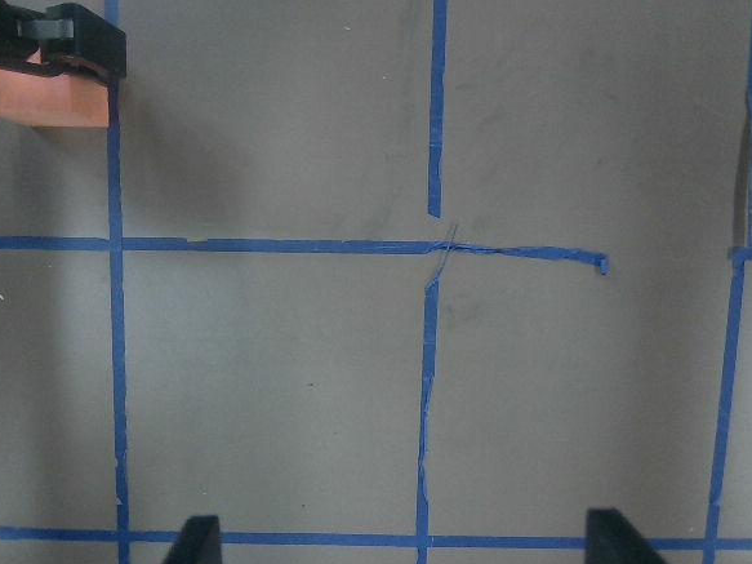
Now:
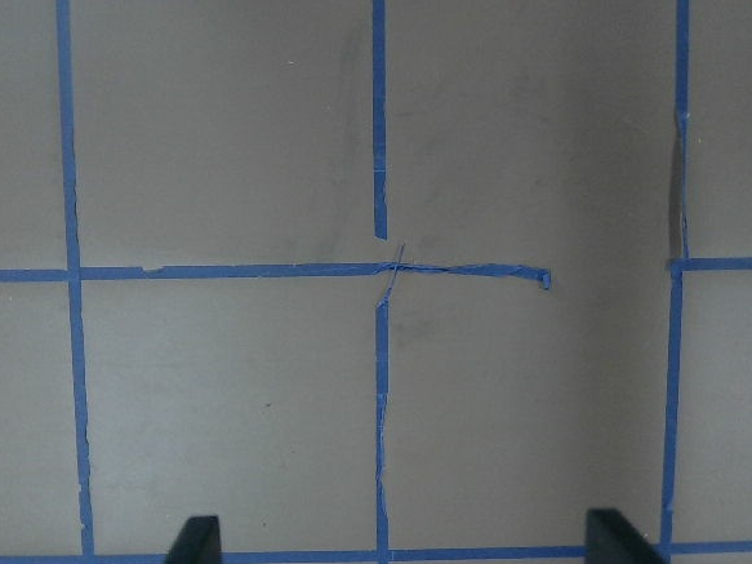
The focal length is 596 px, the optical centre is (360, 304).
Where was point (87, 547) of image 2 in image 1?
[121, 523]
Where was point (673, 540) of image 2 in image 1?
[719, 535]
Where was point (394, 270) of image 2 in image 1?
[446, 250]
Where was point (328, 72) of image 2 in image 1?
[385, 40]
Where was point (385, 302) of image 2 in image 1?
[435, 283]
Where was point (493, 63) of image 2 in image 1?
[559, 36]
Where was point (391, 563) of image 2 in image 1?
[430, 549]
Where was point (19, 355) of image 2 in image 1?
[58, 325]
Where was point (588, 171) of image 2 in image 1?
[653, 152]
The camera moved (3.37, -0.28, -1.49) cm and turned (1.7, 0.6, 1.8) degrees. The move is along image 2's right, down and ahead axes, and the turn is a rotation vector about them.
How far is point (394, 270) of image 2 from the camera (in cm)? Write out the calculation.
Same point in image 1: (446, 250)
Lens distortion: small
Corrected for the turn = (446, 250) rotated by (-1.7, -0.6, -1.8) degrees = (438, 265)
Shift in x = 438 - 394 = 44 px
Pixels from centre = 438 - 360 = 78 px
Depth = (focal length × move right - pixels from centre × move ahead) / shift = (596 × 3.37 - 78 × (-1.49)) / 44 = (2008.52 - (-116.22)) / 44 = 2124.74 / 44 = 48.3 cm
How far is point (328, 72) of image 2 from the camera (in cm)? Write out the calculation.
Same point in image 1: (385, 40)
Lens distortion: small
Corrected for the turn = (385, 40) rotated by (-1.7, -0.6, -1.8) degrees = (371, 60)
Shift in x = 371 - 328 = 43 px
Pixels from centre = 371 - 360 = 11 px
Depth = (focal length × move right - pixels from centre × move ahead) / shift = (596 × 3.37 - 11 × (-1.49)) / 43 = (2008.52 - (-16.39)) / 43 = 2024.91 / 43 = 47.1 cm
